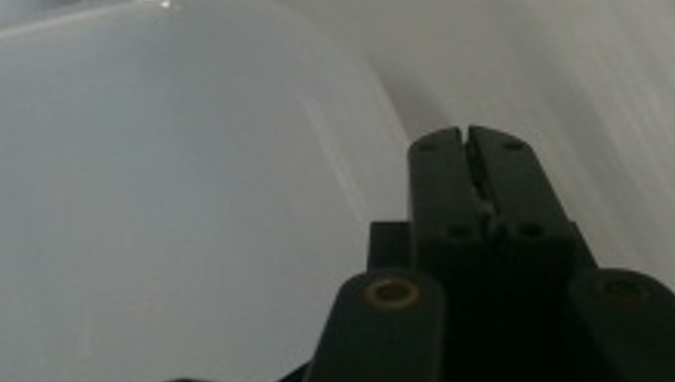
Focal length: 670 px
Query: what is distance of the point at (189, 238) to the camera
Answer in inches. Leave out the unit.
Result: 6.2
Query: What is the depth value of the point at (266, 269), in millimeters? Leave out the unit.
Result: 157
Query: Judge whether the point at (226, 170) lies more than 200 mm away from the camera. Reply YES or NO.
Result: NO.
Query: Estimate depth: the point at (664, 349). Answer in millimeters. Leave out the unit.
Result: 62
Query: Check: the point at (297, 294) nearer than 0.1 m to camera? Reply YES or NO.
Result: NO.
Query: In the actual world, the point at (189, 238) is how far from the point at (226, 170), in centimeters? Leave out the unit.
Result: 1.8
